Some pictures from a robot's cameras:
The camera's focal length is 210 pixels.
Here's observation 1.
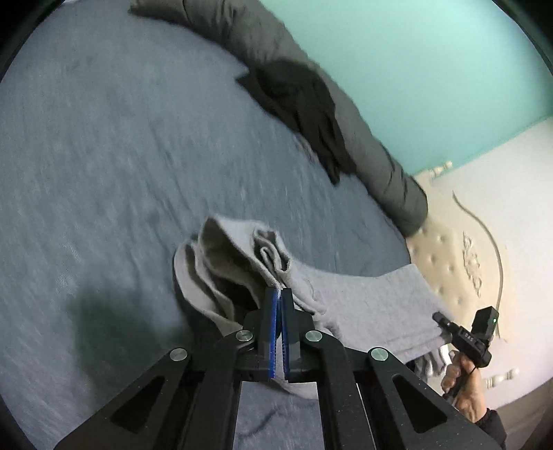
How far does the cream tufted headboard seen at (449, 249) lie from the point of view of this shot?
Approx. 0.937 m
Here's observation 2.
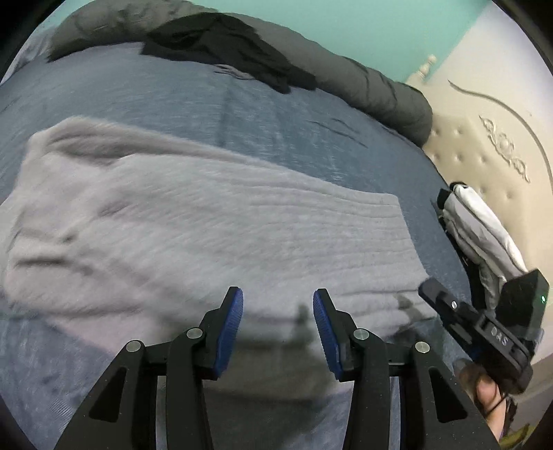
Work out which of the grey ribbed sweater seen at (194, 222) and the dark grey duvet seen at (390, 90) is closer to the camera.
The grey ribbed sweater
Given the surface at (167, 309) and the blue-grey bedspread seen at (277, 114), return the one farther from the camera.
The blue-grey bedspread seen at (277, 114)
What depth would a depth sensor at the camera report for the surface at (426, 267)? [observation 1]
Approx. 1.017 m
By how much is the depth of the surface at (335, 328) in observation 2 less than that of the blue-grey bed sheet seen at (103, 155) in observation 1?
0.090 m
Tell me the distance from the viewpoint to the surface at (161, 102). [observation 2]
Approx. 0.240 m
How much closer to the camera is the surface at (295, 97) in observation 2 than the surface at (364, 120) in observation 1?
0.456 m
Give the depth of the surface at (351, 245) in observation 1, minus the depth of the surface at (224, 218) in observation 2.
0.418 m
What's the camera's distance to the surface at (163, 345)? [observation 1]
Approx. 0.171 m
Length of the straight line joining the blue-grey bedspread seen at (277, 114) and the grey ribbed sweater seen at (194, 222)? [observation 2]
Approx. 0.305 m
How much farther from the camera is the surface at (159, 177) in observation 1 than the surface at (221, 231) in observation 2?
0.052 m
